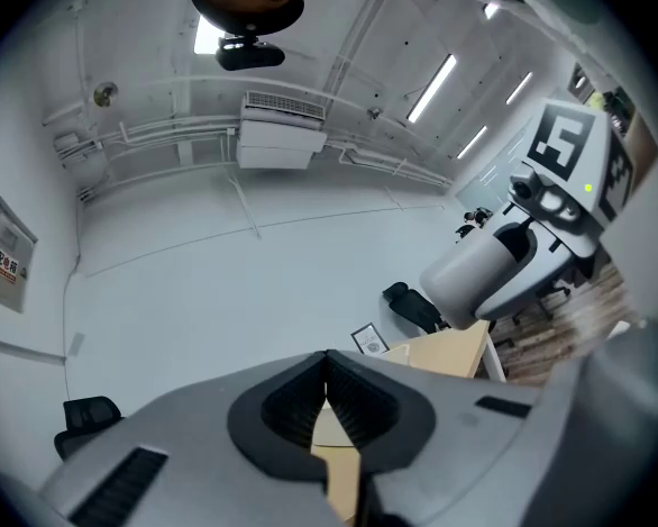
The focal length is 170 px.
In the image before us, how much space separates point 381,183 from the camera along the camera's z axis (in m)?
2.90

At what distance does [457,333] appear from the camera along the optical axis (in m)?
0.57

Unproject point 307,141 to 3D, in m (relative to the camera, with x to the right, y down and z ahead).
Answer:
(-0.219, -1.308, 1.577)

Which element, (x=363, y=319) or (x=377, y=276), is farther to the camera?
(x=377, y=276)

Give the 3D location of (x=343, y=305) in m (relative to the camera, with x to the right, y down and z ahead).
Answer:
(0.120, 0.351, 1.402)

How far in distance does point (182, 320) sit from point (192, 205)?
1049 millimetres

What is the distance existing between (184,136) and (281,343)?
1992 millimetres

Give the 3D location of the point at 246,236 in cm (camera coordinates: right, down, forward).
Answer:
(-70.0, -23.4, 134.1)

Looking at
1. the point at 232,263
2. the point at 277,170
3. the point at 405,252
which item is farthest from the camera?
the point at 405,252

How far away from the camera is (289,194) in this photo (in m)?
1.79

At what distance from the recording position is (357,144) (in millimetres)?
2222

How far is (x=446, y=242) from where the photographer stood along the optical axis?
2935mm

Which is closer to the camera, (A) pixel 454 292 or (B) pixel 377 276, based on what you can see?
(A) pixel 454 292

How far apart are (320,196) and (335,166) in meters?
0.93

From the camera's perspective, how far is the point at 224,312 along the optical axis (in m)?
1.00

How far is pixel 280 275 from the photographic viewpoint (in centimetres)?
130.3

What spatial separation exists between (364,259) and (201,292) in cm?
150.0

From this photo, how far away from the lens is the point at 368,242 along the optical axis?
1929 millimetres

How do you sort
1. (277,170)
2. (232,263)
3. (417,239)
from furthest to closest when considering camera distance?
(417,239) → (277,170) → (232,263)

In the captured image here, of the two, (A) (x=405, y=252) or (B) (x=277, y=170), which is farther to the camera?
(A) (x=405, y=252)

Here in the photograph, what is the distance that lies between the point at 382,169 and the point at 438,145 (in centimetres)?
279.3

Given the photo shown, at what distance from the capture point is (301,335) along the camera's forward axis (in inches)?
45.19

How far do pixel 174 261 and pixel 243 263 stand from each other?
1.765 ft
